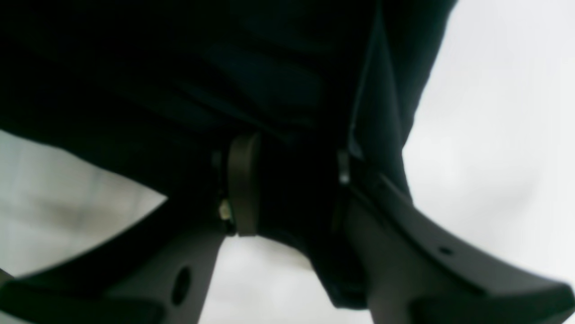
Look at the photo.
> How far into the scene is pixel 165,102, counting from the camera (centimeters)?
11.4
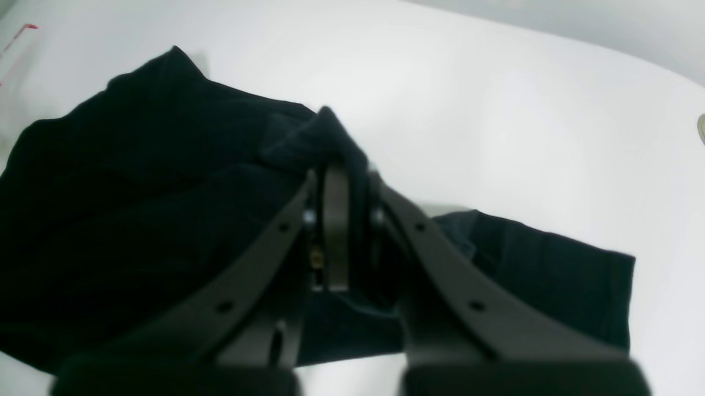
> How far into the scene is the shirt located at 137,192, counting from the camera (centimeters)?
28.6
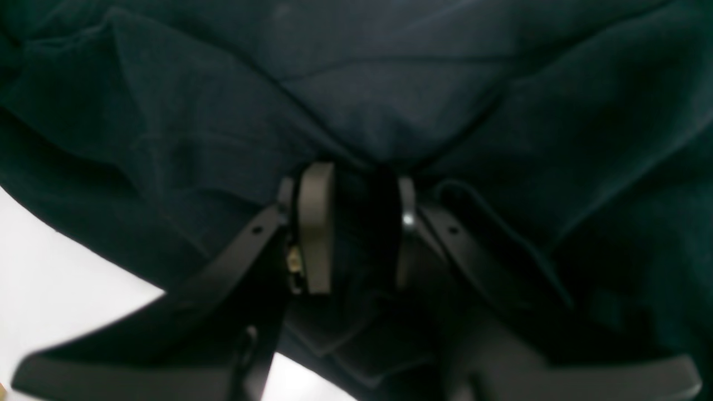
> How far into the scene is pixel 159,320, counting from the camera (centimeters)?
5.4
